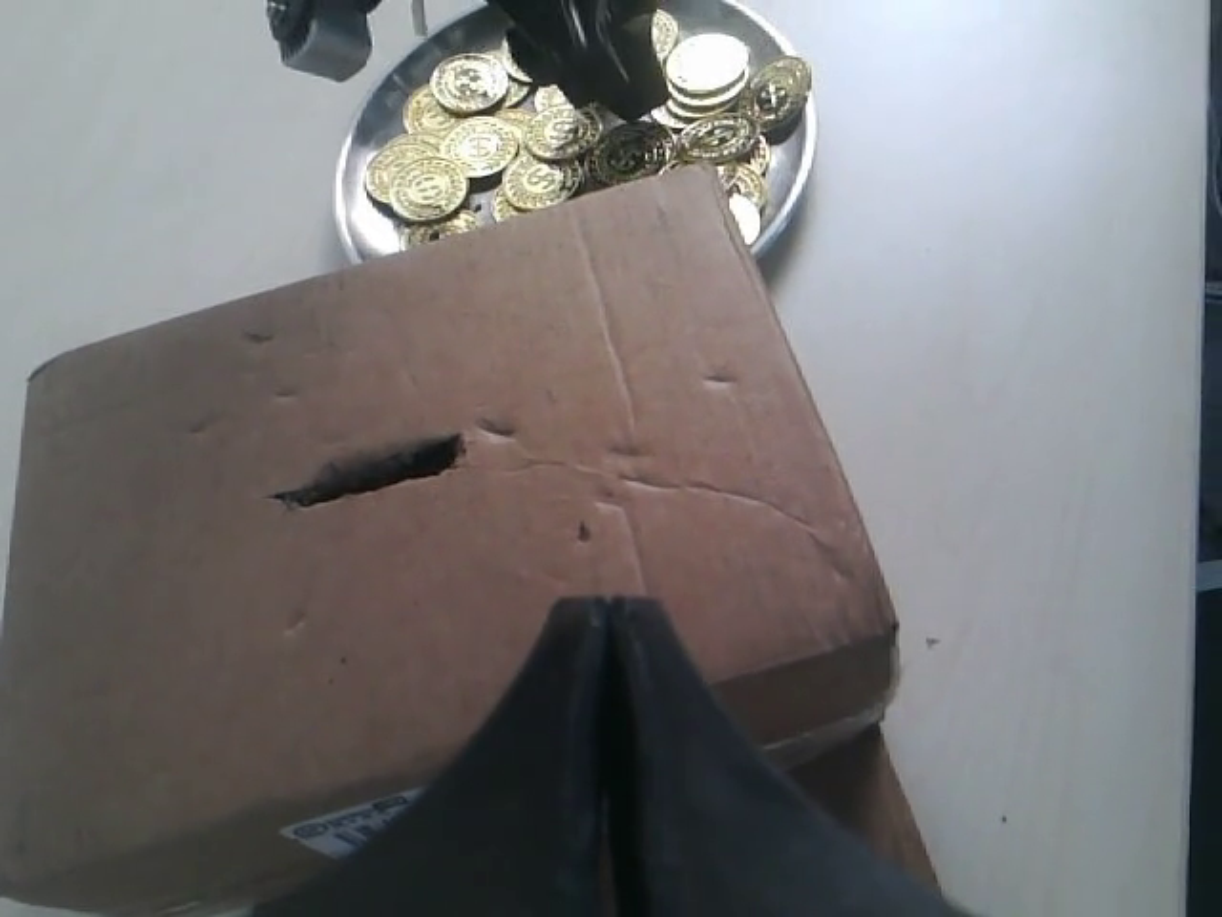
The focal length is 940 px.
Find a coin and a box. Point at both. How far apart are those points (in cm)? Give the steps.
Coin: at (468, 85), depth ≈ 43.6 cm
Box: at (312, 505), depth ≈ 22.1 cm
Offset across the image ≈ 17.4 cm
Depth offset = 43.6 - 22.1 = 21.5 cm
Total distance = √(offset across the image² + depth offset²) = √(17.4² + 21.5²) = 27.7 cm
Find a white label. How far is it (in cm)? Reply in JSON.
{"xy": [337, 835], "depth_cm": 20.4}
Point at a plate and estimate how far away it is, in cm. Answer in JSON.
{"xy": [367, 230], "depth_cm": 40.0}
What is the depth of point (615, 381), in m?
0.22
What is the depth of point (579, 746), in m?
0.08
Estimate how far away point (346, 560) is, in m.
0.21
